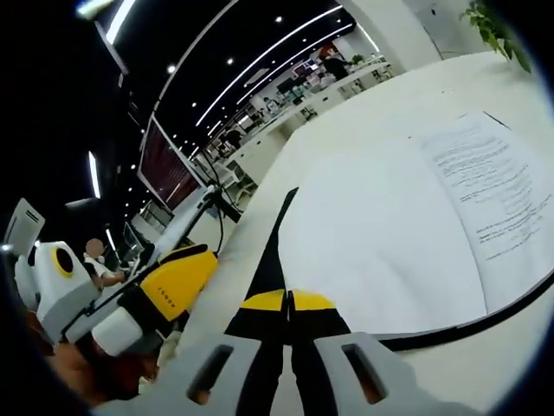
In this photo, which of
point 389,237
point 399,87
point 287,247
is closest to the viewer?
point 389,237

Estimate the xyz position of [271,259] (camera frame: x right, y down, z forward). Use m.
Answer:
(-0.021, 0.077, 0.293)

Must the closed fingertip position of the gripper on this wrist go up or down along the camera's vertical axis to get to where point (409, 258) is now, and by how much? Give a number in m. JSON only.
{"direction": "up", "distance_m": 0.020}

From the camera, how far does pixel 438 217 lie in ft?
0.443

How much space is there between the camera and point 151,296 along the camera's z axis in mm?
74

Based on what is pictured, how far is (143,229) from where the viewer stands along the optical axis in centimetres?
454.4

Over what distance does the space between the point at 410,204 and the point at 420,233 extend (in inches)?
1.78

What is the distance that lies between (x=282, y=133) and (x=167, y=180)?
2.678m

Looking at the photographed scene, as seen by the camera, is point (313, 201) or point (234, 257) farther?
point (234, 257)

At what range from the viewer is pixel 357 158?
33.5cm

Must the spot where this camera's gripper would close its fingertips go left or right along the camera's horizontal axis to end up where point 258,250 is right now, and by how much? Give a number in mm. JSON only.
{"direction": "left", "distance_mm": 53}

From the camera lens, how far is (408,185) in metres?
0.193

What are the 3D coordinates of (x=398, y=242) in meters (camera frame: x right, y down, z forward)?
(0.115, 0.030, 0.157)

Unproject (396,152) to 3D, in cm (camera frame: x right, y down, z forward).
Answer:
(18.7, -10.1, 25.1)

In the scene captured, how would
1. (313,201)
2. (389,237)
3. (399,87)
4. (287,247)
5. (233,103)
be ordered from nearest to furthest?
(389,237) → (287,247) → (313,201) → (399,87) → (233,103)

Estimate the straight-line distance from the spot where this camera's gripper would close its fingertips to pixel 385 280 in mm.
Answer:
89

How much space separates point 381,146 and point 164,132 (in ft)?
1.554

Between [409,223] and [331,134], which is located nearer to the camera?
[409,223]

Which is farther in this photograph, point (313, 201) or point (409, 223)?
point (313, 201)

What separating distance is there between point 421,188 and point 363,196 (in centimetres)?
8.7

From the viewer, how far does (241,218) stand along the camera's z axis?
0.528 meters

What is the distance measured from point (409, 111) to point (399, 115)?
3.1 cm

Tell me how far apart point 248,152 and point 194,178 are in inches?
95.54

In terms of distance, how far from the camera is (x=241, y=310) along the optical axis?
0.081 m

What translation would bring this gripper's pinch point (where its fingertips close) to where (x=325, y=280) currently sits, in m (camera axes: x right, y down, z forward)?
(0.042, 0.014, 0.067)

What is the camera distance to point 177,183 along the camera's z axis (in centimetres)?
43.4

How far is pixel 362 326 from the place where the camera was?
0.409 ft
